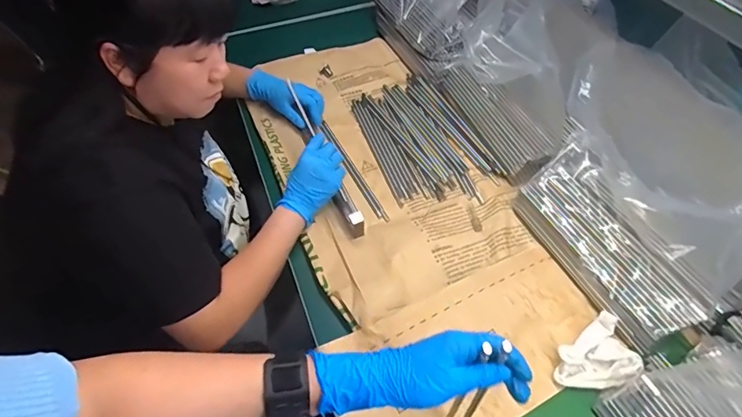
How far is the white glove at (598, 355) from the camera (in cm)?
62.3
